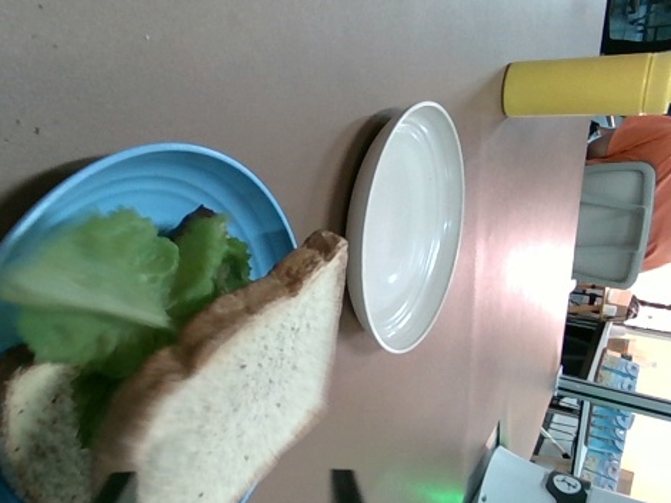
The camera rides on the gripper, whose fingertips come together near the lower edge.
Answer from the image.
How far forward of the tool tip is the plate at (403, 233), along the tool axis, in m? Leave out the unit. 0.322
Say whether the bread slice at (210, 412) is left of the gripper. Yes
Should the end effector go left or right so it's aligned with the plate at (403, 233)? right
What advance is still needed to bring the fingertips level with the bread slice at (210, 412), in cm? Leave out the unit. 4.1
